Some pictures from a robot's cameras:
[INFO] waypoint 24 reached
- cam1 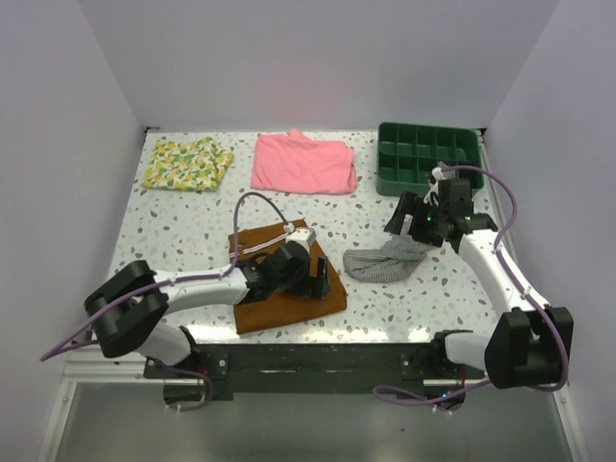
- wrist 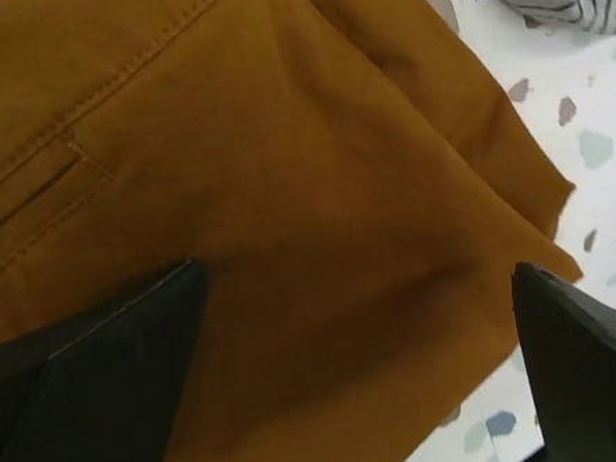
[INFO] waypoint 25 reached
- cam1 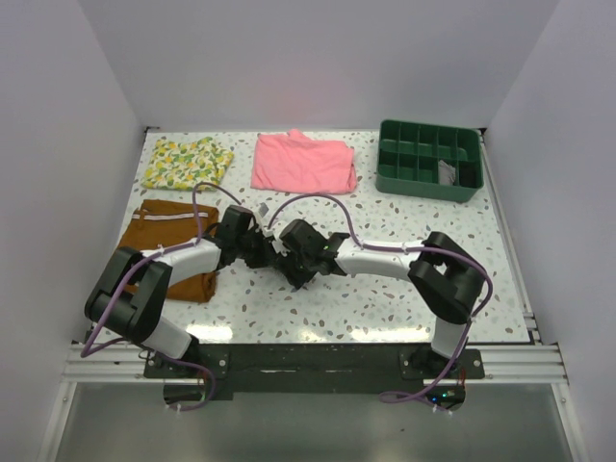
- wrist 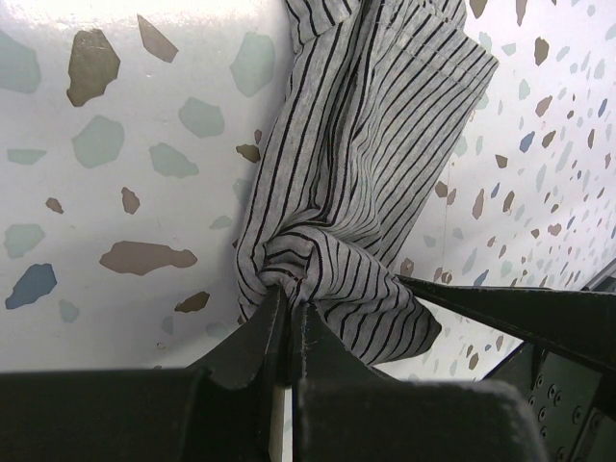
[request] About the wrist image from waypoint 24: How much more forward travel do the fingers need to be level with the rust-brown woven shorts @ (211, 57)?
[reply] Approximately 0.032 m
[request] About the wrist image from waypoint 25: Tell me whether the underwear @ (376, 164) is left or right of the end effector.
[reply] Right
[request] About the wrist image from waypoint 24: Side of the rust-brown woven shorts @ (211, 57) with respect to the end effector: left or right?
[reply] Left
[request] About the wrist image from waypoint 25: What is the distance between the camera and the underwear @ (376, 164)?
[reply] Approximately 0.163 m
